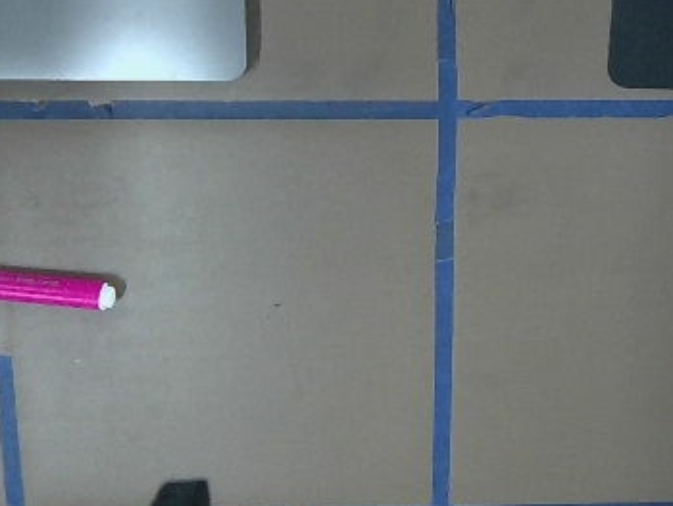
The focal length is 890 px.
Q: Tell me how far into the scene point column 245, row 391 sits, measured from the camera.
A: 52.7 cm.
Q: please estimate depth for point column 181, row 49
A: 46.8 cm.
Q: Given 87 cm, is point column 231, row 339 nearer the camera than that?
A: Yes.
Q: Let me know the depth of point column 199, row 79.
A: 47.2 cm.
Q: Tell me how far into the scene point column 50, row 293 sits, measured from the camera.
A: 50.3 cm.
Q: Now find how far point column 245, row 391 is from point column 181, row 49.
A: 19.7 cm.
